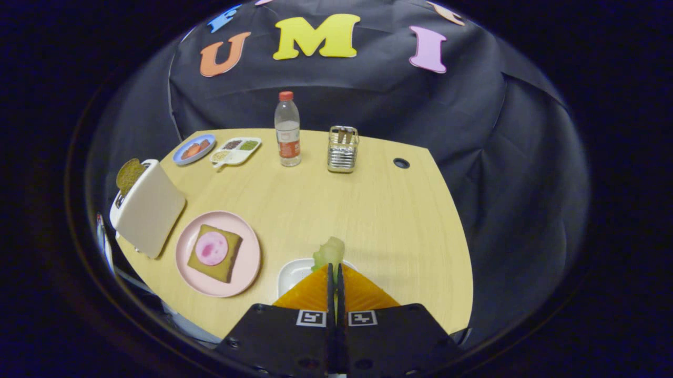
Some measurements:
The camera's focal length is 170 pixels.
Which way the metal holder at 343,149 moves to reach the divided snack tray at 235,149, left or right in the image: left.
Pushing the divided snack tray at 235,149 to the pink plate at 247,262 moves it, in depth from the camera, closer
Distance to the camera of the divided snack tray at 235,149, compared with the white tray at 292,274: farther.
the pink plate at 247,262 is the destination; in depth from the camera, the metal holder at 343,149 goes closer
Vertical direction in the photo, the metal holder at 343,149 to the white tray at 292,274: down.
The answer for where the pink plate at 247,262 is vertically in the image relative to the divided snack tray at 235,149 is down.
